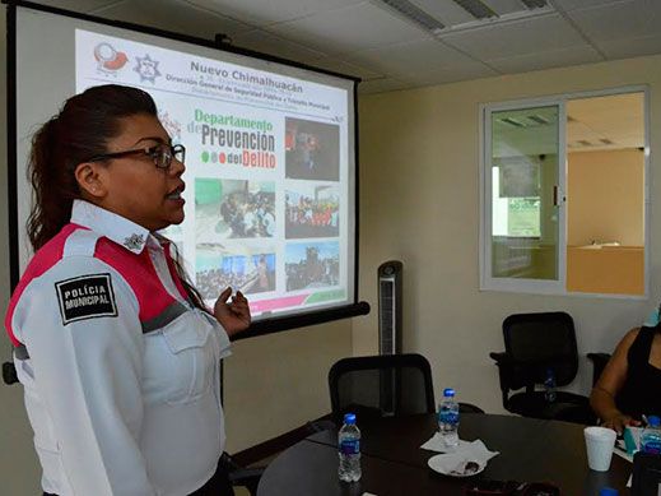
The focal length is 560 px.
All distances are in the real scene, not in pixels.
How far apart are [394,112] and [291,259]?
1.87 meters

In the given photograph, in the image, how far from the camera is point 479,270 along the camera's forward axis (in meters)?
4.13

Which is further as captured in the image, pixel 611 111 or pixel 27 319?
pixel 611 111

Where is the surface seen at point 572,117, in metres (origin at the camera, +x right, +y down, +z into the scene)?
(2.41, -1.30, 5.69)

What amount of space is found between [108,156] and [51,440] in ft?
1.74

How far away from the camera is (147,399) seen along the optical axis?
39.4 inches

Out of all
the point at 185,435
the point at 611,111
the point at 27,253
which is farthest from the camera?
the point at 611,111

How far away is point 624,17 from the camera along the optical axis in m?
2.82

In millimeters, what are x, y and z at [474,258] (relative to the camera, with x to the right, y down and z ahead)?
(1052, 74, 4152)

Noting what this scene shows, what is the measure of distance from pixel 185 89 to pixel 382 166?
221 centimetres

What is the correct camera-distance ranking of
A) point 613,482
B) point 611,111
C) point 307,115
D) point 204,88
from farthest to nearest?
point 611,111 → point 307,115 → point 204,88 → point 613,482

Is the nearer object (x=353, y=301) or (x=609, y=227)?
(x=353, y=301)

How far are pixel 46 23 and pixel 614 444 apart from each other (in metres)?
2.46

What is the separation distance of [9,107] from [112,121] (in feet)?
4.13

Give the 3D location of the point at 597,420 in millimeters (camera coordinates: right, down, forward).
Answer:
(1188, 765, 2540)

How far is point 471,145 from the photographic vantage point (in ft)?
13.6

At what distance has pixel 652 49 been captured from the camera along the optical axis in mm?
3388

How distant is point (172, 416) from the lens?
1046mm

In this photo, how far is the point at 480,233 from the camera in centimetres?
413

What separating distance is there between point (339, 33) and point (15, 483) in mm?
2651

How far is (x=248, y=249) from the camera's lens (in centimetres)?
290

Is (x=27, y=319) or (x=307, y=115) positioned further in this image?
(x=307, y=115)

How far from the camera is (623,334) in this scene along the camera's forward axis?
11.9ft
